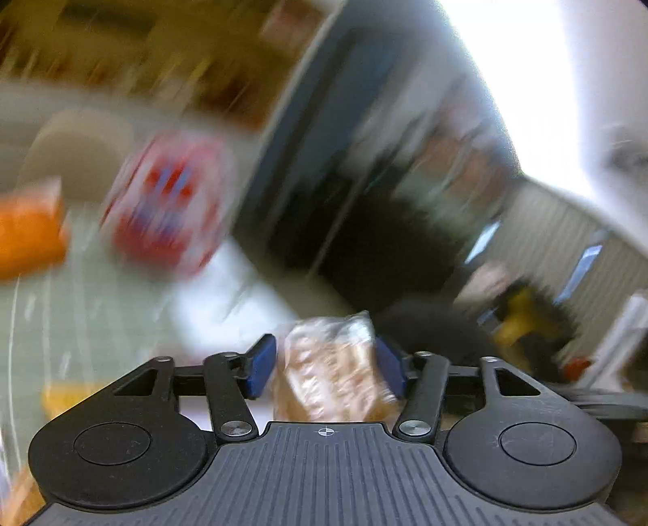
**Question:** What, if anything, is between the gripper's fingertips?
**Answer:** A clear, shiny plastic packet with light brown contents is between the fingertips.

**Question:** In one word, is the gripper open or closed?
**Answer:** Open

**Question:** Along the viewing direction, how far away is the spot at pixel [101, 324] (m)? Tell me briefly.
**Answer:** Depth: 0.30 m.

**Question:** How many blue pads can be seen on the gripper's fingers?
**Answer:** Two blue pads

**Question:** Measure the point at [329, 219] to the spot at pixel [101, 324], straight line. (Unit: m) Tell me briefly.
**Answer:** Around 2.15 m, point to point.

